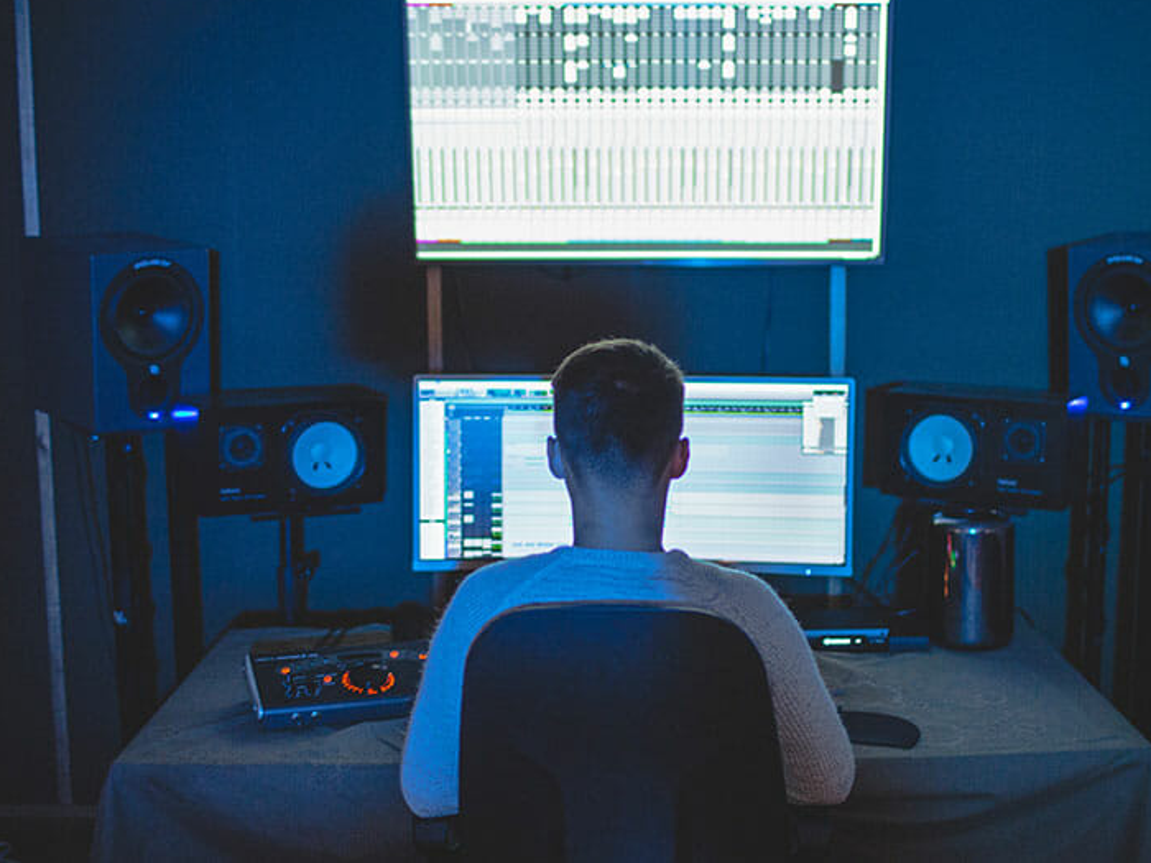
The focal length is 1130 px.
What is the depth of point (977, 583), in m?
2.262
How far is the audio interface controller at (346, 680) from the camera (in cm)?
196.5
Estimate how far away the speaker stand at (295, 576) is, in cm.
248.8
